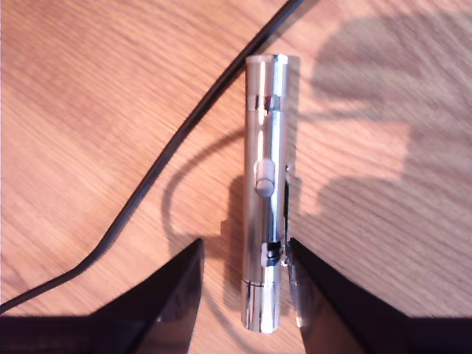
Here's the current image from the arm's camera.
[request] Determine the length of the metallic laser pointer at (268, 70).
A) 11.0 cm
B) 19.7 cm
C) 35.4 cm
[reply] A
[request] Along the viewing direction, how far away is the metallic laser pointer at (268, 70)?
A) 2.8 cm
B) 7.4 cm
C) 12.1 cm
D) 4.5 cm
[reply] C
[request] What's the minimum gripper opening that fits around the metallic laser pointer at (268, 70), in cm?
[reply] 1.5 cm
